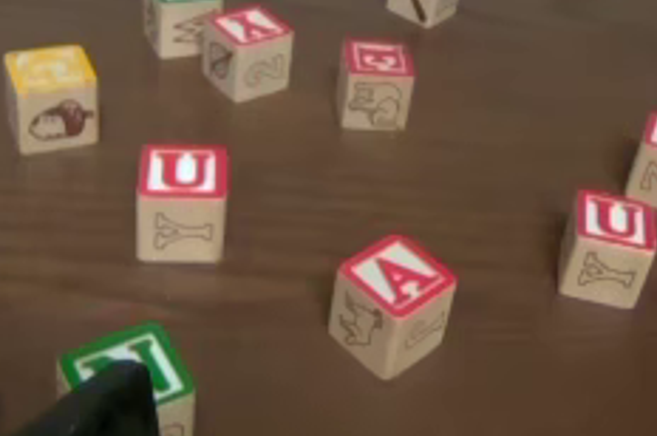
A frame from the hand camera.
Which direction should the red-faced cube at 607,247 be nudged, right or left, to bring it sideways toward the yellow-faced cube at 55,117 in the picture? left
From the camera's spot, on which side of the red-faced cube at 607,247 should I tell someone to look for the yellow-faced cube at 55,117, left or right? left
